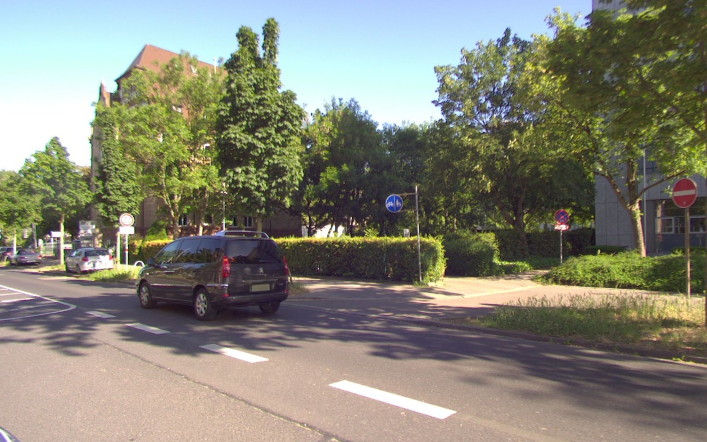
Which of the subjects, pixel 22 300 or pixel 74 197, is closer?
pixel 22 300

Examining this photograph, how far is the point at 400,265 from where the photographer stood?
619 inches

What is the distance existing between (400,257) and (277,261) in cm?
775

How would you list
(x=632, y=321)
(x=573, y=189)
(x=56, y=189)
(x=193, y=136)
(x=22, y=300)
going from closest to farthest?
(x=632, y=321) < (x=22, y=300) < (x=573, y=189) < (x=56, y=189) < (x=193, y=136)

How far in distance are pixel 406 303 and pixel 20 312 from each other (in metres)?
9.23

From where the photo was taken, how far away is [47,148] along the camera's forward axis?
29333mm

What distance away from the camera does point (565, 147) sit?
19.7m

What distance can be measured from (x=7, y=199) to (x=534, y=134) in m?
42.4

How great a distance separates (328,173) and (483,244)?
1770cm

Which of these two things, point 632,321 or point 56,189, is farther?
point 56,189

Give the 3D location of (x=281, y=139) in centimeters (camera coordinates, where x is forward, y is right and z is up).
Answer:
(1394, -220, 242)

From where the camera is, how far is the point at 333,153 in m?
37.2

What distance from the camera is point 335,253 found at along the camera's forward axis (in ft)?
59.6

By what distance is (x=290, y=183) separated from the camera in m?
14.3

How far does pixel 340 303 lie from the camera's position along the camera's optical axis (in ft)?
41.2

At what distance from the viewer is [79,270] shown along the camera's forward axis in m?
24.8

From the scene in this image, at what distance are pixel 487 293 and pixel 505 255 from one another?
10.7 m

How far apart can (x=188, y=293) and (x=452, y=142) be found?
869 inches

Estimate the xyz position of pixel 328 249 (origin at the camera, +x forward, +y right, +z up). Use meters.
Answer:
(18.28, -1.02, -1.14)

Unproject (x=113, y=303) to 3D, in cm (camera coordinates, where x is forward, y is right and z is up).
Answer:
(1255, -656, -219)

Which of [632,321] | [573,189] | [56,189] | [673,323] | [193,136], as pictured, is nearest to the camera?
[673,323]

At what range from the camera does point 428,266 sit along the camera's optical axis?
1513cm

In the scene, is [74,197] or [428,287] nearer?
[428,287]
